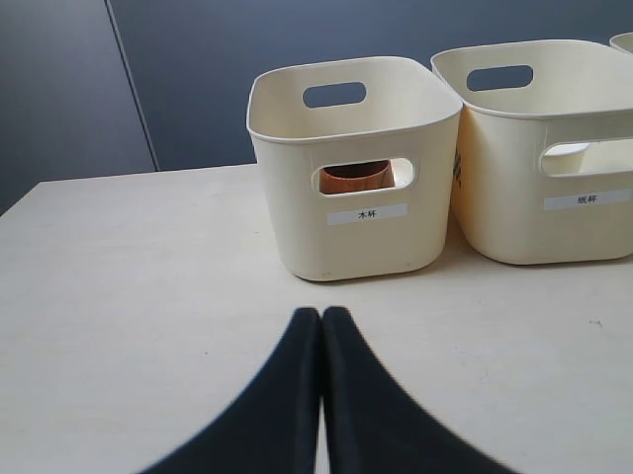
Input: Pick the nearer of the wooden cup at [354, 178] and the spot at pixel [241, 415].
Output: the spot at pixel [241, 415]
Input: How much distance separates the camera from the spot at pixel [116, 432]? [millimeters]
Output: approximately 344 millimeters
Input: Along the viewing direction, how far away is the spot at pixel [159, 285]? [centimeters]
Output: approximately 49.0 centimeters
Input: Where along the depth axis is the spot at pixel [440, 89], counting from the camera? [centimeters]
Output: approximately 47.0 centimeters
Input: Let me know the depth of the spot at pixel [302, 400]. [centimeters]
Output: approximately 7.8 centimeters
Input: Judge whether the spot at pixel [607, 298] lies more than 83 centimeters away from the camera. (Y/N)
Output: N
